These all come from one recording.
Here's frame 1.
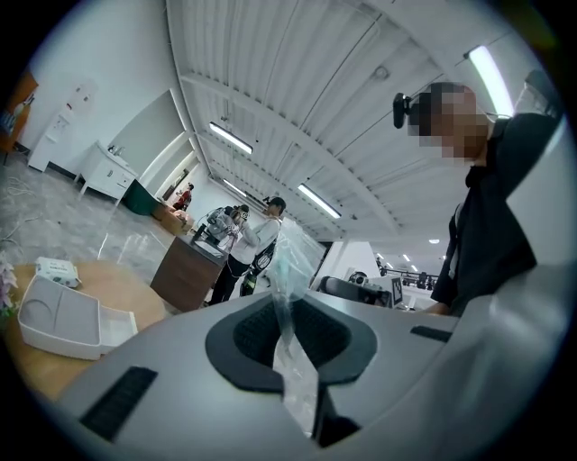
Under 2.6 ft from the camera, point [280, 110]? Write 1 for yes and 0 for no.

0

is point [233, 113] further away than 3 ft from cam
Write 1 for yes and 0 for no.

1

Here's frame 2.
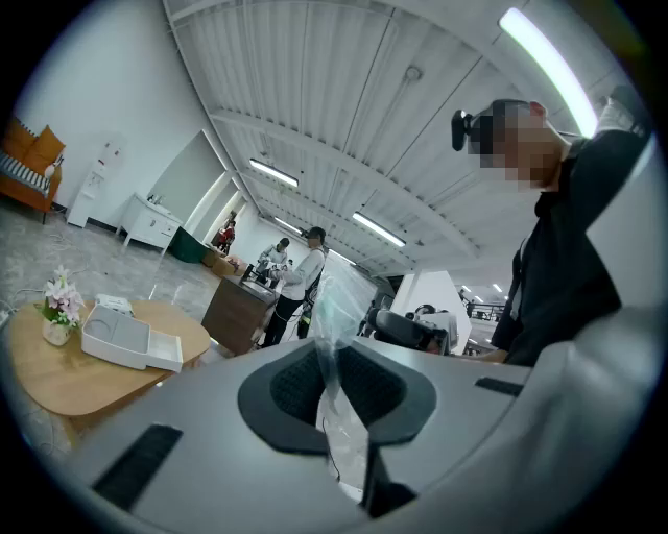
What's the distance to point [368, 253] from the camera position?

Point [368, 253] sits about 17.0 ft away.

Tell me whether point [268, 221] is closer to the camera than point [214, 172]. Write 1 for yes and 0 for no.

0

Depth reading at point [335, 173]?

About 8.5 ft from the camera.

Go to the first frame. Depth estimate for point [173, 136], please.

It's about 8.8 ft away.

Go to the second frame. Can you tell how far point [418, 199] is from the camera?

It's about 7.1 ft away.

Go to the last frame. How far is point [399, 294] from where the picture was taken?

Depth: 14.4 ft.

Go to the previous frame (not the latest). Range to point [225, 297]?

Roughly 4.5 ft.

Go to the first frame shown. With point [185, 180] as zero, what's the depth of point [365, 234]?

Estimated -2.1 ft.

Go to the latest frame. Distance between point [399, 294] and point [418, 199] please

Roughly 10.0 ft in a straight line.

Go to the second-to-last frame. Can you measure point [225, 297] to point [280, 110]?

My estimate is 9.0 ft.

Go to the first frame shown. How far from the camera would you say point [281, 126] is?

Point [281, 126] sits about 6.1 ft away.

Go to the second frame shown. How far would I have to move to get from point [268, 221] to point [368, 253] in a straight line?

It's about 11.9 ft.

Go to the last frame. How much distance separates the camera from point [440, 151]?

I'd estimate 4.4 ft.

